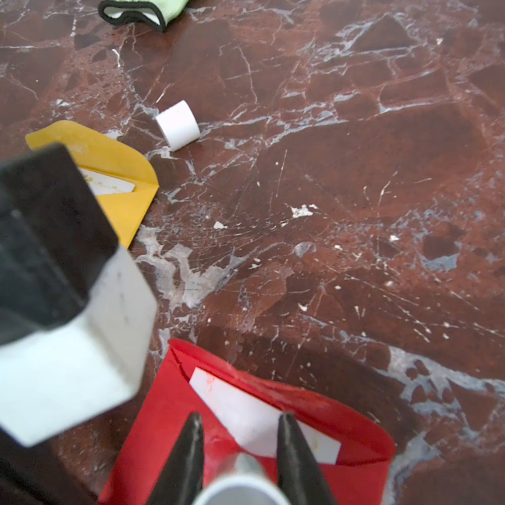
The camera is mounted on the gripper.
If the camera were level and pointing due south, would the white cap at (176, 120) be toward the west or east? Answer in JSON.
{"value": "east"}

Put a dot at the midpoint of the white cap at (176, 120) and the yellow envelope at (97, 153): is the yellow envelope at (97, 153) to the dot's left or right? Answer in JSON.
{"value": "left"}

Should a person facing the camera turn right to look at the yellow envelope at (97, 153)? Answer in JSON.
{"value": "yes"}

